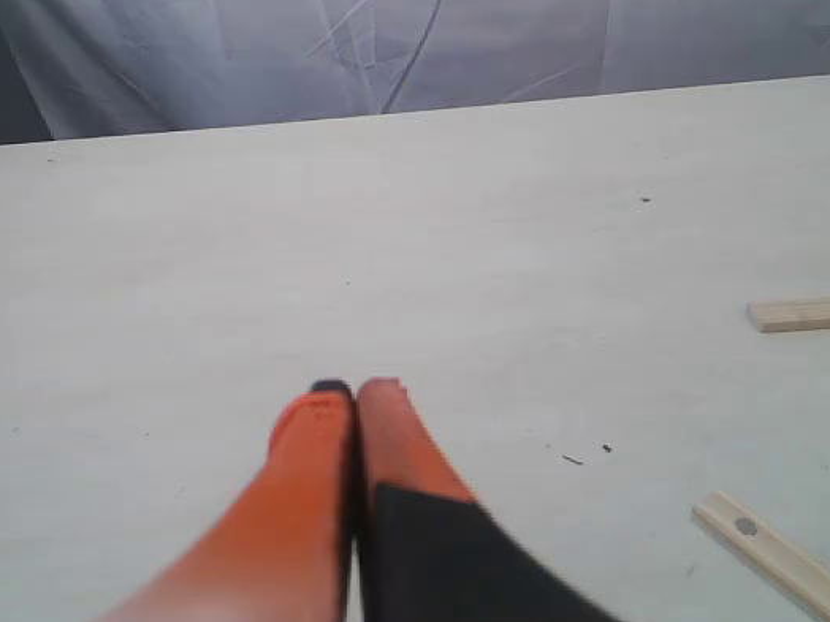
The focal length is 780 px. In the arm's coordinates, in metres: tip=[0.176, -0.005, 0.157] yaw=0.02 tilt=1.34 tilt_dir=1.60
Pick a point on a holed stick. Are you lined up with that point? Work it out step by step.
Holed stick: at (781, 562)
Where the gripper would land, going straight down: below the picture
Error right in the picture ≈ 0.154 m
Error up in the picture ≈ 0.090 m
Picture right, in the arm's axes = (cos(yaw), sin(yaw)) = (cos(0.02), sin(0.02)) = (1.000, 0.020)
Picture up, in the arm's axes = (-sin(yaw), cos(yaw)) = (-0.020, 1.000)
Move = error right * picture right + error up * picture up = 0.154 * (1.000, 0.020) + 0.090 * (-0.020, 1.000) = (0.152, 0.093) m
Target = tip + move = (0.176, -0.005) + (0.152, 0.093) = (0.328, 0.088) m
Distance to move = sqrt(0.152^2 + 0.093^2) = 0.178 m
Lined up (within 0.02 m)? 0.178 >= 0.02, so no
